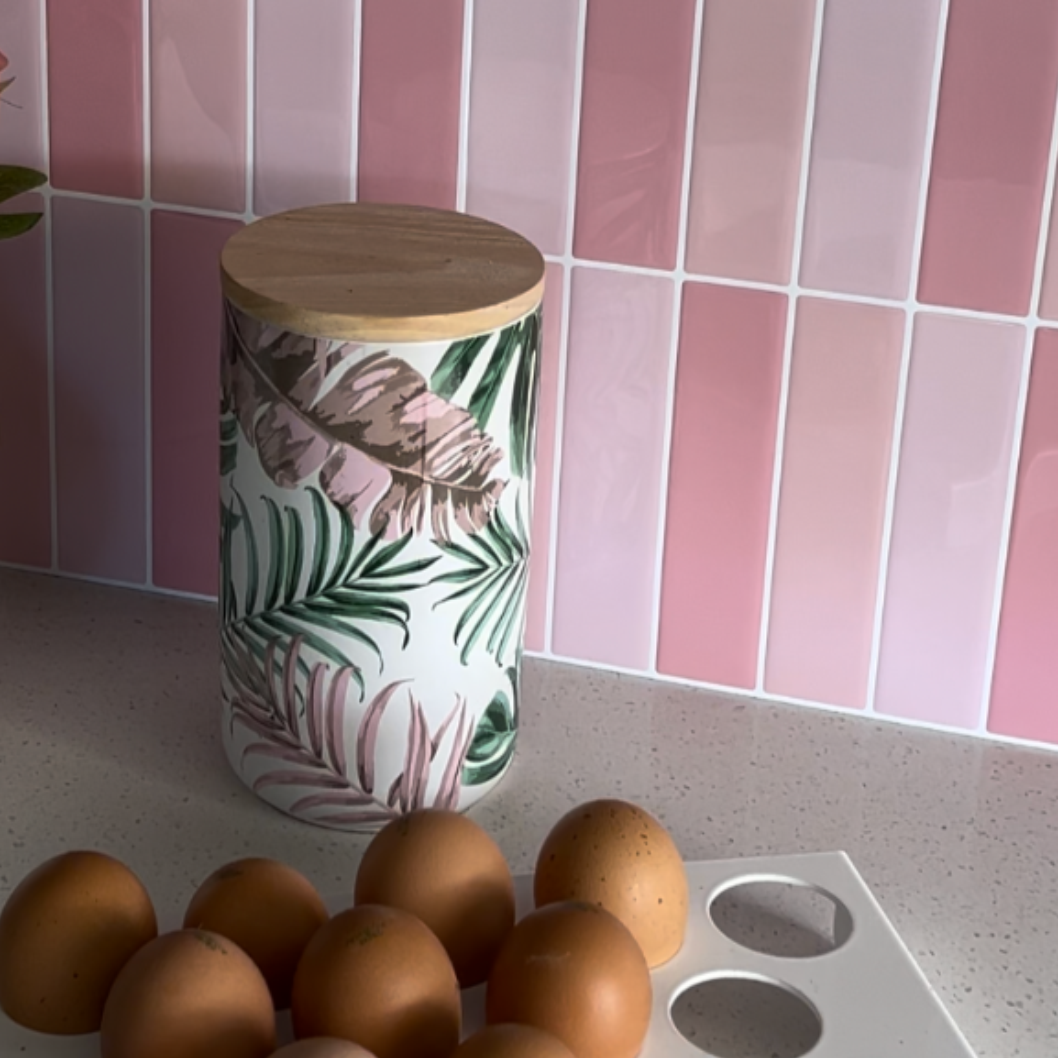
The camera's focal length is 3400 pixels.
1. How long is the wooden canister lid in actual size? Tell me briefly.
End to end, the wooden canister lid spans about 9.8 centimetres.
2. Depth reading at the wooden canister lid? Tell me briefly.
The z-distance from the camera to the wooden canister lid is 103.4 centimetres.
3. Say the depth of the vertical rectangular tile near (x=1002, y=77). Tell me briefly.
In this image, the depth of the vertical rectangular tile near (x=1002, y=77) is roughly 105.7 centimetres.
